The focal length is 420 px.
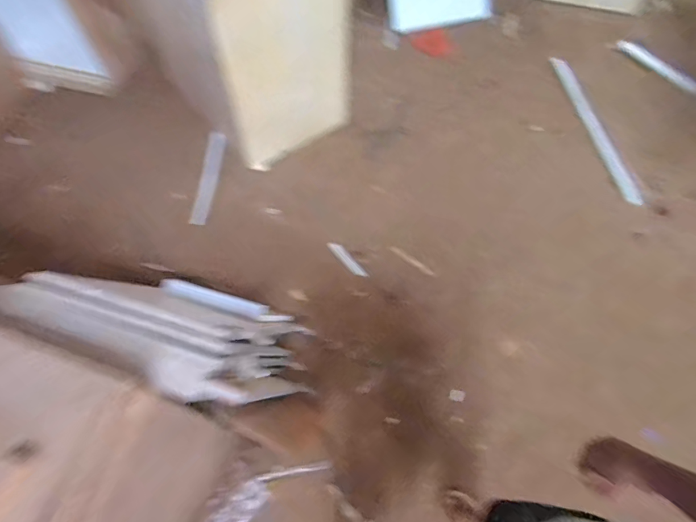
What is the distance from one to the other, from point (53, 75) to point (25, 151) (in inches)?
17.45

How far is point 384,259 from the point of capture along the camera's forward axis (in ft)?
5.938

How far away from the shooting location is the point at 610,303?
1.650 meters

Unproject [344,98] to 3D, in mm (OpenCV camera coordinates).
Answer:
(-15, -775, 2003)

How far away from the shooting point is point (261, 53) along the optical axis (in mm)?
1688

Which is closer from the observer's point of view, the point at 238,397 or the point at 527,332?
the point at 238,397

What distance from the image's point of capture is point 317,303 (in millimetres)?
1642

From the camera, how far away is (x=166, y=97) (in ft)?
7.600

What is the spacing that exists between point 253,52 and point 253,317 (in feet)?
3.507

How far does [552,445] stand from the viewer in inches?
60.20

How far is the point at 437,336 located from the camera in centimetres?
171.6

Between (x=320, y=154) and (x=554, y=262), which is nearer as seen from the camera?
(x=554, y=262)

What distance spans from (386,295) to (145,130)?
1658 millimetres

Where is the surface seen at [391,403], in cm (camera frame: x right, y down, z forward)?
(16.1, 52.9, 155.8)

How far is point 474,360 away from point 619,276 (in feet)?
2.473

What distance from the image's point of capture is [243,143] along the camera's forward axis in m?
1.932

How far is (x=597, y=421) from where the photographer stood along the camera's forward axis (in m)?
1.552

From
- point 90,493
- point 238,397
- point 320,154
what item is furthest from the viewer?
point 320,154

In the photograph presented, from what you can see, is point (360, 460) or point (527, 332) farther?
point (527, 332)

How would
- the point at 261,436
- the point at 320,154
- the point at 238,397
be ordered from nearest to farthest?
1. the point at 238,397
2. the point at 261,436
3. the point at 320,154

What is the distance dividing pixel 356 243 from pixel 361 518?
102.5 cm

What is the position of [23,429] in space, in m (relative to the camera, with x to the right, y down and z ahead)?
(-0.473, 0.245, 0.611)

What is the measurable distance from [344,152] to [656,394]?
5.429 ft
